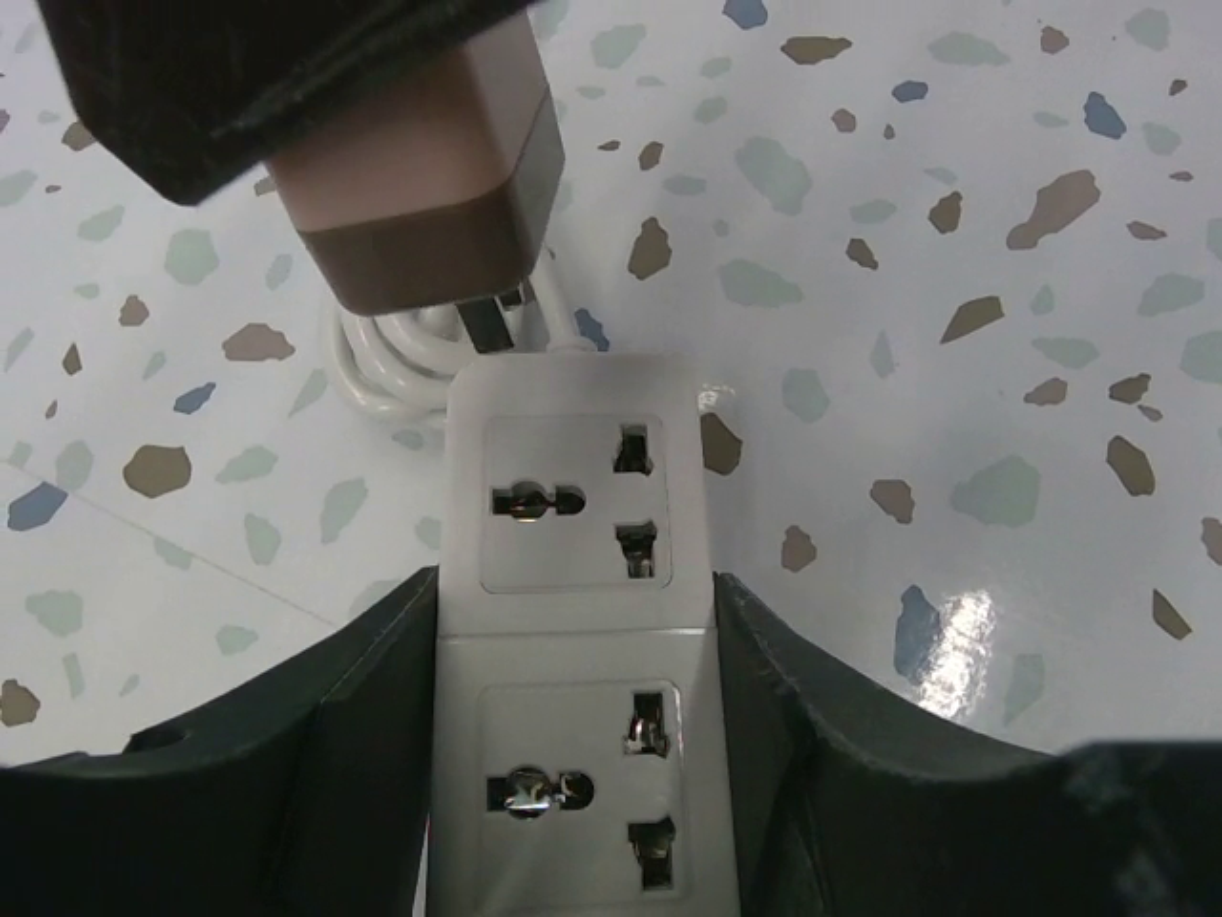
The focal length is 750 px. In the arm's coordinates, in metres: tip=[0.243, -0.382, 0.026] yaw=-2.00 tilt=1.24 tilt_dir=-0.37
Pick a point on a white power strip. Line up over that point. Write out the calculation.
White power strip: pixel (583, 778)
Where the gripper would land: (582, 587)
Error right in the picture ≈ 0.005 m
Error up in the picture ≈ -0.035 m
Picture right, in the arm's axes = (cos(yaw), sin(yaw)) = (cos(-2.00), sin(-2.00)) = (-0.416, -0.909)
Picture up, in the arm's axes = (-sin(yaw), cos(yaw)) = (0.909, -0.416)
Move = error right × picture right + error up × picture up = 0.005 × (-0.416, -0.909) + (-0.035) × (0.909, -0.416) = (-0.034, 0.010) m
New position = tip + move = (0.243, -0.382) + (-0.034, 0.010) = (0.209, -0.372) m
Length of the move = √((-0.034)² + 0.010²) = 0.035 m
Already lined up (within 0.02 m)? 0.035 ≥ 0.02, so no
